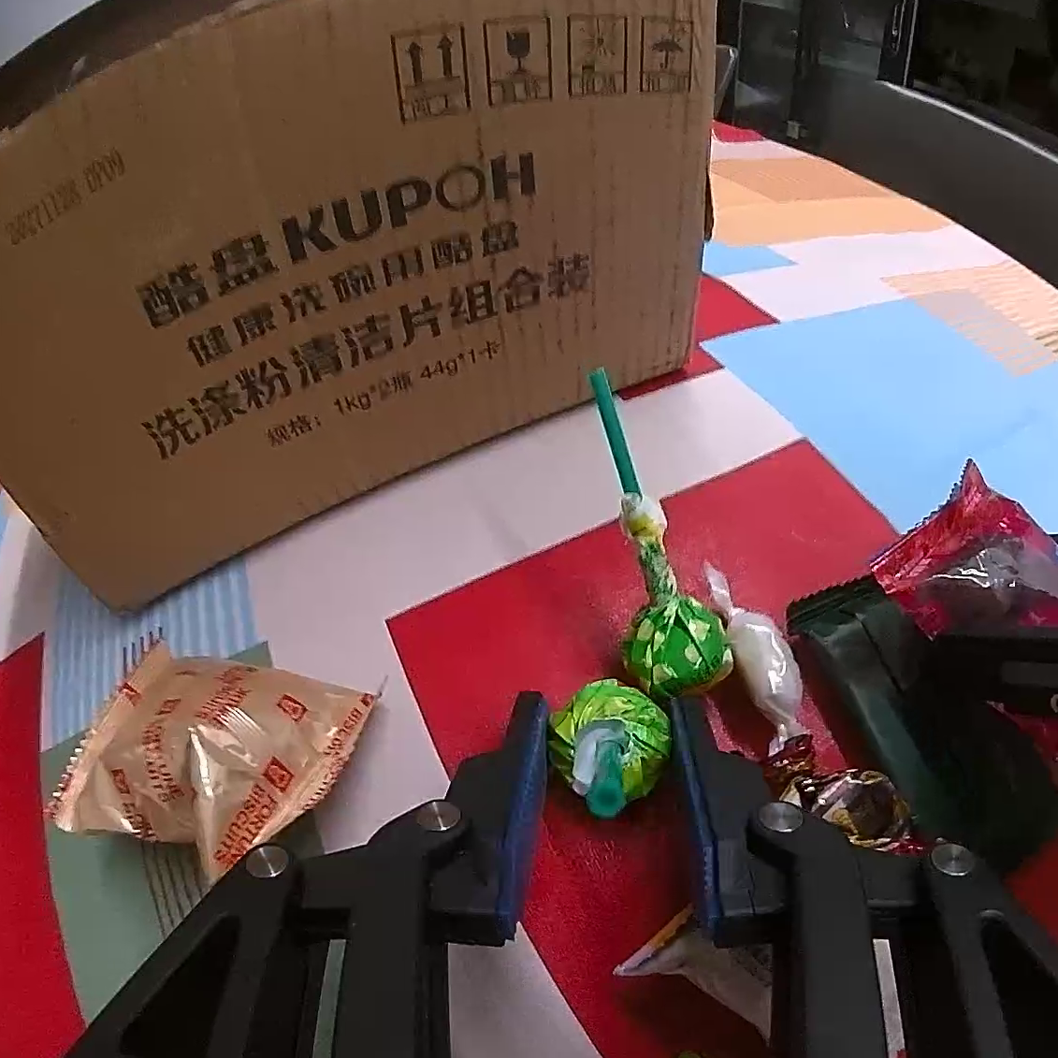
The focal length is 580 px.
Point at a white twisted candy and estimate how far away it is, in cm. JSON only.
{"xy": [765, 663], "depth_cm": 12.4}
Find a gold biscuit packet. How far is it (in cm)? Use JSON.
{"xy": [204, 752], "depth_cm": 8.9}
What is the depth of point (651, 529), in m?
0.123
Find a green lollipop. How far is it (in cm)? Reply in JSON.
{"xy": [611, 738], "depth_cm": 10.6}
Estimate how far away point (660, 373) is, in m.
0.208
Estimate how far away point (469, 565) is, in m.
0.162
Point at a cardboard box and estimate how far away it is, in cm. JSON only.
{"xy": [316, 284], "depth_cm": 11.5}
